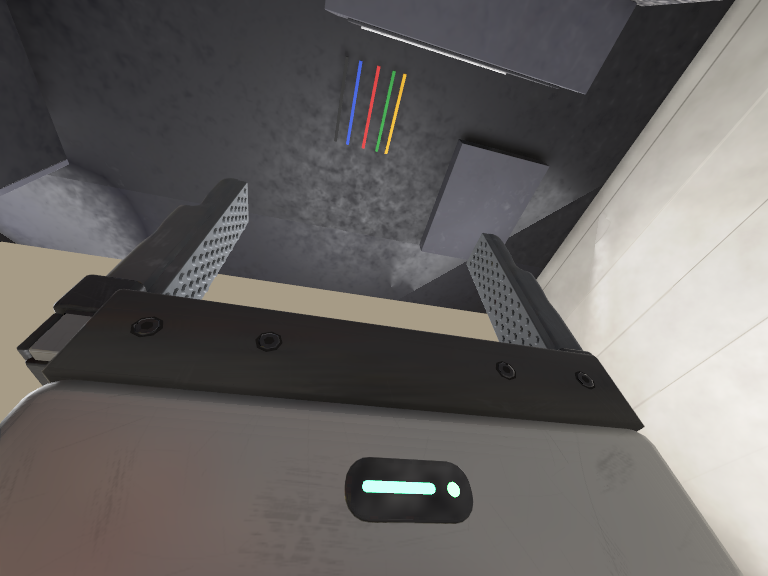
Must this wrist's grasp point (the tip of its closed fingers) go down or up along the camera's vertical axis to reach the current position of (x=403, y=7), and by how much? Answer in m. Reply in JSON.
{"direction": "up", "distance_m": 0.715}

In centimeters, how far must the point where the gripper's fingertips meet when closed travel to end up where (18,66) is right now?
148.3

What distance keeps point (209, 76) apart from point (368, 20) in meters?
0.925

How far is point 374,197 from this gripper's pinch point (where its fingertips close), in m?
1.685

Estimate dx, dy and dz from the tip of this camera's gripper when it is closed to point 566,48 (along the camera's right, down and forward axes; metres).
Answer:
(0.537, -0.665, 0.744)

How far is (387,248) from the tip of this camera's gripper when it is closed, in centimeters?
185.3

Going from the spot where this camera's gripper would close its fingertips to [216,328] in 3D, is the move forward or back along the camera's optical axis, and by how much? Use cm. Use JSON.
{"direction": "back", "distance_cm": 9.2}

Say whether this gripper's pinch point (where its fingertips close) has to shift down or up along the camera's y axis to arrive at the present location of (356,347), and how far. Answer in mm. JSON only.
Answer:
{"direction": "down", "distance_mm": 42}

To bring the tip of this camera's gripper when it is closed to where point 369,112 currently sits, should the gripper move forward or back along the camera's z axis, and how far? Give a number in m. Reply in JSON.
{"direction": "forward", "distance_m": 1.311}

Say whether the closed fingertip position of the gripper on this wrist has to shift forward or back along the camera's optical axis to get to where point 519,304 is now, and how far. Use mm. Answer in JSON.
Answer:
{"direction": "back", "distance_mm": 34}

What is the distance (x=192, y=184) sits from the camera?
1.659 metres

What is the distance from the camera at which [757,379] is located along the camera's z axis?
1.057 meters

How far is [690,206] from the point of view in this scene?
133.6cm

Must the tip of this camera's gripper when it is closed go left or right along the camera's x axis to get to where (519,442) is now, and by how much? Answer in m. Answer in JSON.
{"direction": "right", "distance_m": 0.031}

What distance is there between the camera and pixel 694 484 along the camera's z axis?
117.9 centimetres

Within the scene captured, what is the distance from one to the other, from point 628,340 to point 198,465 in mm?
1926

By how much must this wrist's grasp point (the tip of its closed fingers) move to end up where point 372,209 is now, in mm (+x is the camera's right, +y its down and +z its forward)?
(-60, -431, 1659)

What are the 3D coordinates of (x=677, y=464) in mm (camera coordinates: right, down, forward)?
(1182, 711, 1241)

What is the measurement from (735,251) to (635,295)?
0.398 meters

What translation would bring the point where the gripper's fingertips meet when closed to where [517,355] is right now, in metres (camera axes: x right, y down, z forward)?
(0.039, 0.046, -0.077)
